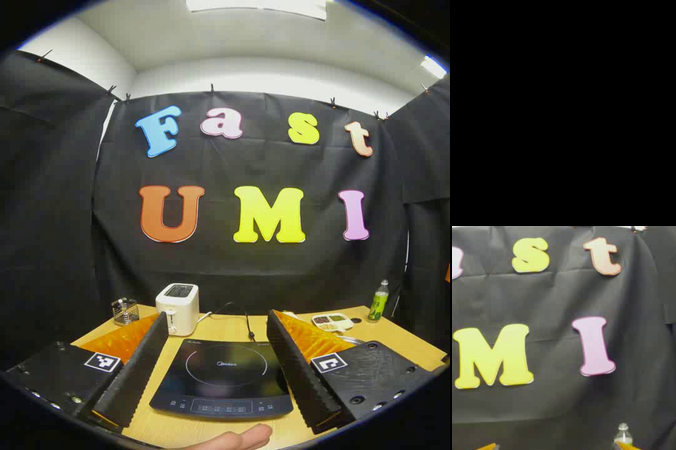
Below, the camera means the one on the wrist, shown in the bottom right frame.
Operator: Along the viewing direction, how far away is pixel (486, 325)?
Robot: 100.4 cm
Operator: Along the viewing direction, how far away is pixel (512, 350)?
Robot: 99.9 cm
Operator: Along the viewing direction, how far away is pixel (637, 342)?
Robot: 108.1 cm
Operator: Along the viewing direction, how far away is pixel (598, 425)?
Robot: 95.5 cm
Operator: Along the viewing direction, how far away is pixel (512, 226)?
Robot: 116.0 cm
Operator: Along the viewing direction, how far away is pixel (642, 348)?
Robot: 106.9 cm
